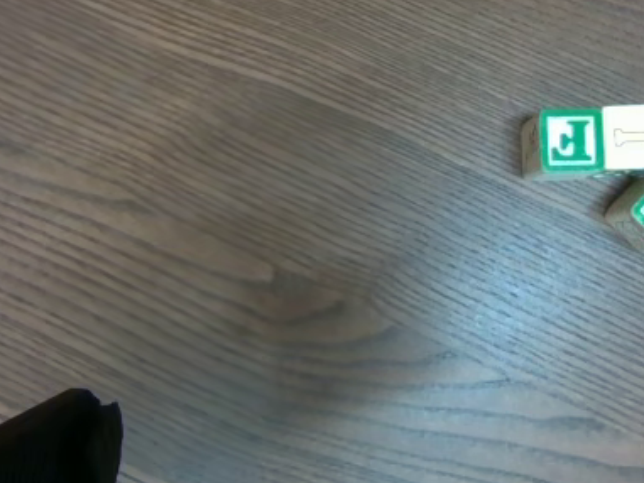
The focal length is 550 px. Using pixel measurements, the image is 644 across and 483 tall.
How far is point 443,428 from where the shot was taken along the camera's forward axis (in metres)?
0.278

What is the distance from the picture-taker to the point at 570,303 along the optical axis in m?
0.275

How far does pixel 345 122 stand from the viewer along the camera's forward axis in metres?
0.286

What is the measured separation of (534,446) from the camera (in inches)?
10.79

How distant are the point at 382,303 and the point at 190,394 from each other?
0.109m

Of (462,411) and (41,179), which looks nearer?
(462,411)

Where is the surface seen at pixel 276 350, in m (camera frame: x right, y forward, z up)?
(-0.023, 0.285, -0.056)

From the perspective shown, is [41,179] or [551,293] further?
[41,179]

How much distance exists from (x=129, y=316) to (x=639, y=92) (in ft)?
0.958

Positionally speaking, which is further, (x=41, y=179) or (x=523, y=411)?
(x=41, y=179)

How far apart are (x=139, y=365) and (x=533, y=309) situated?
0.670 ft

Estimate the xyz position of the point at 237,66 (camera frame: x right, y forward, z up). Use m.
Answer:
(-0.044, 0.292, 0.092)

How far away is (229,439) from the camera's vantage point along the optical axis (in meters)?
0.286

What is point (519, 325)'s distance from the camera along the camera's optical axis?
10.88 inches

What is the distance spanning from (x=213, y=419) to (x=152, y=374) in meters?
0.039

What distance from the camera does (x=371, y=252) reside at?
0.283 m

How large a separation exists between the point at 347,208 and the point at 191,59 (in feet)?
0.373

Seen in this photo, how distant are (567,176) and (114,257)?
0.234 m

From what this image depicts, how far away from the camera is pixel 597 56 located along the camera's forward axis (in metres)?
0.277

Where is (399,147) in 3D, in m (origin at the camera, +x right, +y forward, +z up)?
(0.041, 0.284, 0.049)

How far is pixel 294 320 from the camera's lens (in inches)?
11.23
